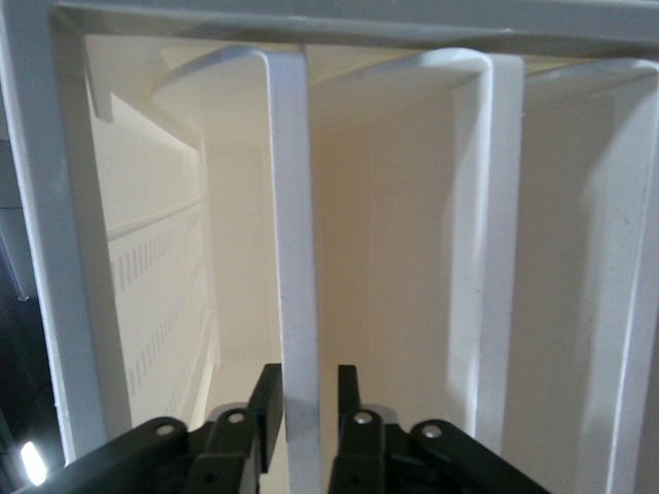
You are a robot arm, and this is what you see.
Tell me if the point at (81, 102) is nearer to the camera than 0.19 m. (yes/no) yes
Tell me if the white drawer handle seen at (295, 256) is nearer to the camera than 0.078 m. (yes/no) no
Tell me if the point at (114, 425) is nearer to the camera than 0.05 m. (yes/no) no
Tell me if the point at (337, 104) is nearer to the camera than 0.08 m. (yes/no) no
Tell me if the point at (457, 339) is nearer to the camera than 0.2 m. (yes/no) yes
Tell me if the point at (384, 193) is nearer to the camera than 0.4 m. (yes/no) yes
